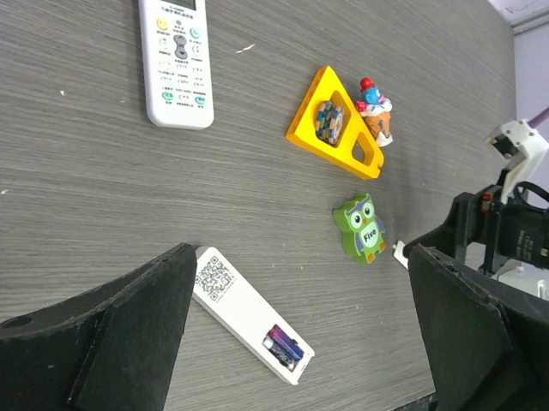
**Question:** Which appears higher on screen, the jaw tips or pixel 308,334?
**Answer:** the jaw tips

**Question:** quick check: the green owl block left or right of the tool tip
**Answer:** right

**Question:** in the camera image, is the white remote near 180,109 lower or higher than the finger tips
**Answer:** higher

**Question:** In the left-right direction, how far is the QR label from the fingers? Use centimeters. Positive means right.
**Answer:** -7.3

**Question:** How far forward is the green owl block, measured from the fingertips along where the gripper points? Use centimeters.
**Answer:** 16.2

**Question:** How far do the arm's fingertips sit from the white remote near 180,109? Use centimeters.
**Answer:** 18.1

